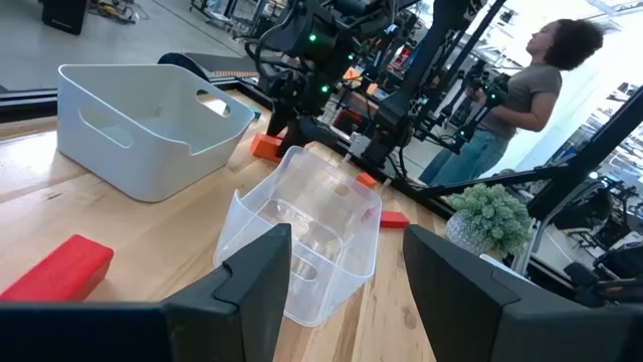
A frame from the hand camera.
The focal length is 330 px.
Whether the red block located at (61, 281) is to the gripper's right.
no

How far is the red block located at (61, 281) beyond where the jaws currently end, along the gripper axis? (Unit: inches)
around 3 inches

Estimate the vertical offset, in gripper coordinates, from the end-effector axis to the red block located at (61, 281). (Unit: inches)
down: 3 inches

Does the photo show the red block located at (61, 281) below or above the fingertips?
below

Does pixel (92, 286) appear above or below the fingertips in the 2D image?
below

